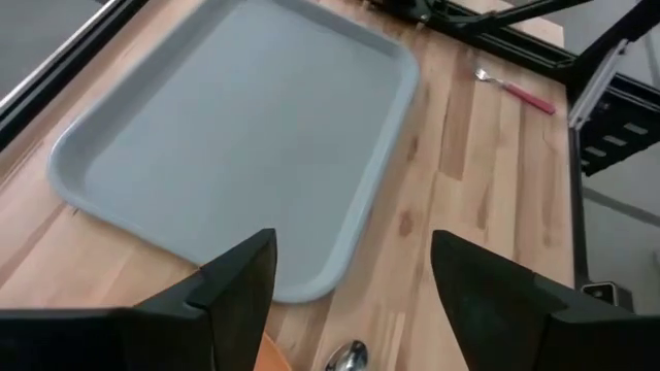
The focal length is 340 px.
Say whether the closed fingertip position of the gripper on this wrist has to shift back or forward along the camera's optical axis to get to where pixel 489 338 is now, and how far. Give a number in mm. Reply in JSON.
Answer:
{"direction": "back", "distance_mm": 34}

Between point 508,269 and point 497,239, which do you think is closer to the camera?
point 508,269

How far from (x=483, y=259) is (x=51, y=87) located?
20.18 inches

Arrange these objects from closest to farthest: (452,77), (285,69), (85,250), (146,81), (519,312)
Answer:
(519,312), (85,250), (146,81), (285,69), (452,77)

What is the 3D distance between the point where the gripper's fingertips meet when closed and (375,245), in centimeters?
31.3

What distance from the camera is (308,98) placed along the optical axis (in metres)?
0.48

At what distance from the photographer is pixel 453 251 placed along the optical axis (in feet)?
0.29

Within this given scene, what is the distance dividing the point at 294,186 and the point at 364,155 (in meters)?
0.11

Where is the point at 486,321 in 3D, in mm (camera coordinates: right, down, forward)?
(35, 31, 76)

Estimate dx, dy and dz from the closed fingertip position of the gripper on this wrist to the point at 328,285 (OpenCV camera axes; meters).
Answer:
(-0.014, 0.091, 0.265)

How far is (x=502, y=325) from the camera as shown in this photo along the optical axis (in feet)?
0.23

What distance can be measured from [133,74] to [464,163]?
470 millimetres

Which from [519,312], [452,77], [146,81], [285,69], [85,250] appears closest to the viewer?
[519,312]

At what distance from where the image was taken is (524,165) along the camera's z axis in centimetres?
52.2

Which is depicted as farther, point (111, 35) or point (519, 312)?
point (111, 35)

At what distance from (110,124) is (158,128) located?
54mm

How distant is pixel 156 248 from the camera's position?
0.36m

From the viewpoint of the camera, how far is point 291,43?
52.0 centimetres

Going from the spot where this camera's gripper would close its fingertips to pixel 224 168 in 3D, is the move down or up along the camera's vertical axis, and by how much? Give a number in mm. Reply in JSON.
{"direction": "up", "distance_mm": 43}

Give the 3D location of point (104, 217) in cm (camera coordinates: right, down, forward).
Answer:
(-24.2, 3.2, 35.2)

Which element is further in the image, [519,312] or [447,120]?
[447,120]

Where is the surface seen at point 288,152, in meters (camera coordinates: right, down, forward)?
(-0.058, -0.048, 0.441)

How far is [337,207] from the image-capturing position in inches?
16.65

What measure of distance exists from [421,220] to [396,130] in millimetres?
134

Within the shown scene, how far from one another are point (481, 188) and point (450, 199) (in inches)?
2.30

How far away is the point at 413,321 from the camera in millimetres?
388

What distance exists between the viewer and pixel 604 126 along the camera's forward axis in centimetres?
67.0
